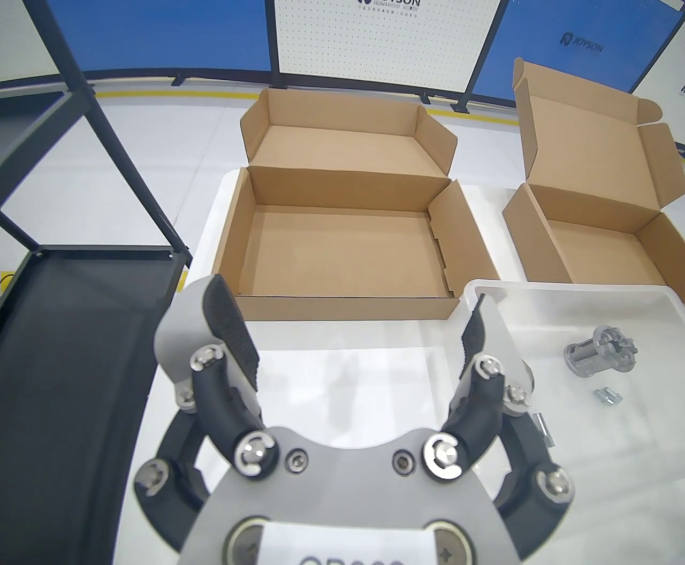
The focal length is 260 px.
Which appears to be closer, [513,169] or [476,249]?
[476,249]

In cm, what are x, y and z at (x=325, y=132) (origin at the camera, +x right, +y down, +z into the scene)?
(-3.1, -30.5, 50.6)

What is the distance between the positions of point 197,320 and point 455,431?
0.085 meters

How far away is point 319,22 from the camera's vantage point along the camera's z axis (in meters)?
1.412

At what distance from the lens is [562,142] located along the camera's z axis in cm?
43.5

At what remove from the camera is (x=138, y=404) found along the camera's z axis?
394mm

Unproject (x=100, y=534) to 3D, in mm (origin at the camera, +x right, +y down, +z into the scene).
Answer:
(-321, 334, 295)

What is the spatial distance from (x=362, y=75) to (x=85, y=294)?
6.381ft

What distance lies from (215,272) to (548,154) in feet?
1.862

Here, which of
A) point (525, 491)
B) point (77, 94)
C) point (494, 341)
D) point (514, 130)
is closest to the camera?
point (525, 491)

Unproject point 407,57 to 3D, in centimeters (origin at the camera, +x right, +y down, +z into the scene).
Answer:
(42.3, -145.7, 156.6)

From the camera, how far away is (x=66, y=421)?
0.367 meters

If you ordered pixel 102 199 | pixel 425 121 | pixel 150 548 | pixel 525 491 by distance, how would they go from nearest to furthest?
1. pixel 525 491
2. pixel 150 548
3. pixel 425 121
4. pixel 102 199

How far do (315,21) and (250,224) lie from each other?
1778 mm

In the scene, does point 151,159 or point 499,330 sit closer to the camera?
point 499,330

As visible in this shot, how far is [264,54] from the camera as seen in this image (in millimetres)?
1620

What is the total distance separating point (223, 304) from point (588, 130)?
69.3cm

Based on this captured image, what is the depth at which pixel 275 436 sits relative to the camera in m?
0.066

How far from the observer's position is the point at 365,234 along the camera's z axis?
1.341 feet

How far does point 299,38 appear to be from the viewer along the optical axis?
148.1cm

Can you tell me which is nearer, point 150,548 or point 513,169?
point 150,548

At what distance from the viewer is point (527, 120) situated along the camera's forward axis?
0.416 m

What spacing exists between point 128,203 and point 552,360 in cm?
163.5
